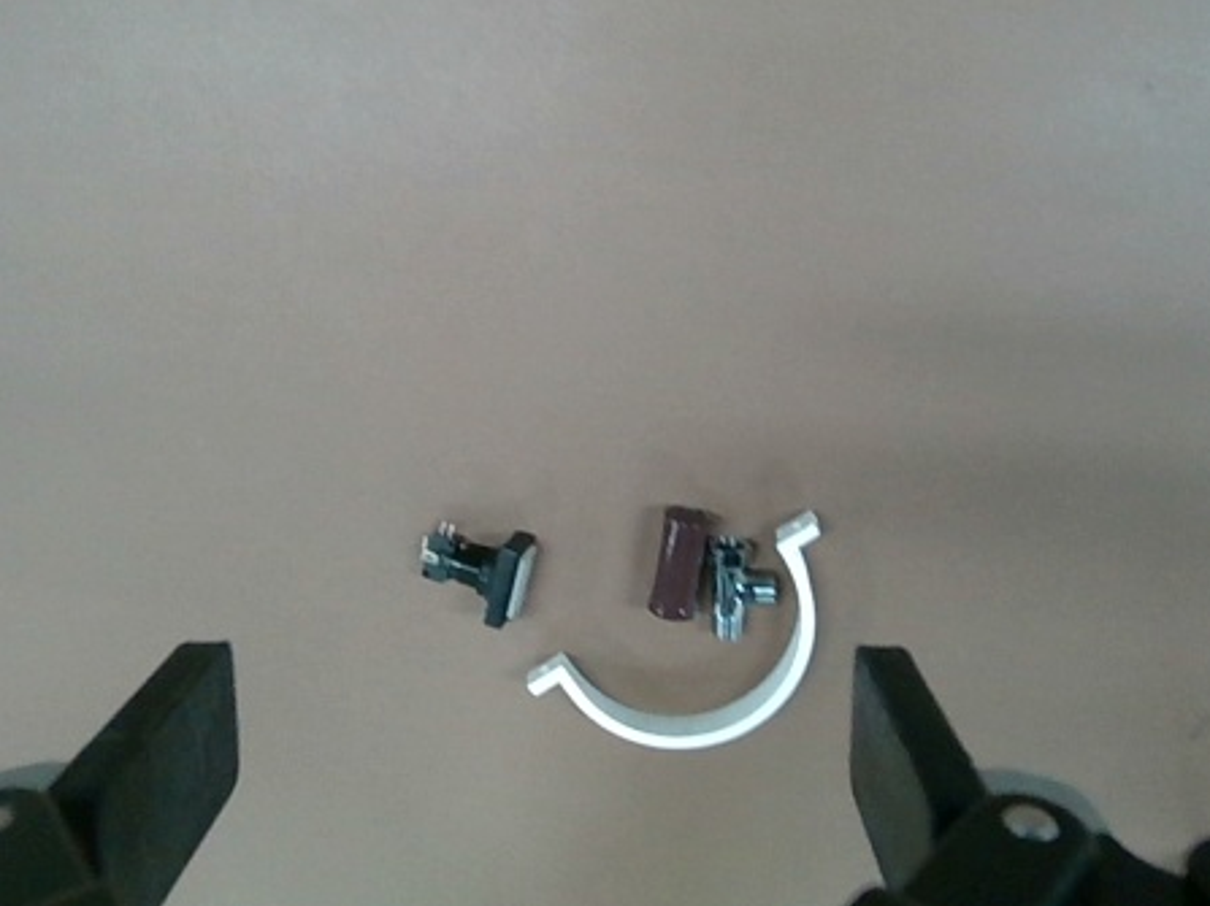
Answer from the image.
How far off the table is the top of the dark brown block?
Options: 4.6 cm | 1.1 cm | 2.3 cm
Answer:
2.3 cm
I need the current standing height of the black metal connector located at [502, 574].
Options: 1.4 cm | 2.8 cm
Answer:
2.8 cm
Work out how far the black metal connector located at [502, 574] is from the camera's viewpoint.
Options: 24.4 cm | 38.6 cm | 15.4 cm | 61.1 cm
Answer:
61.1 cm
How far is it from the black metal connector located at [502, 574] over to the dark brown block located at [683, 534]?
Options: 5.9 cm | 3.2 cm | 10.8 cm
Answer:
10.8 cm
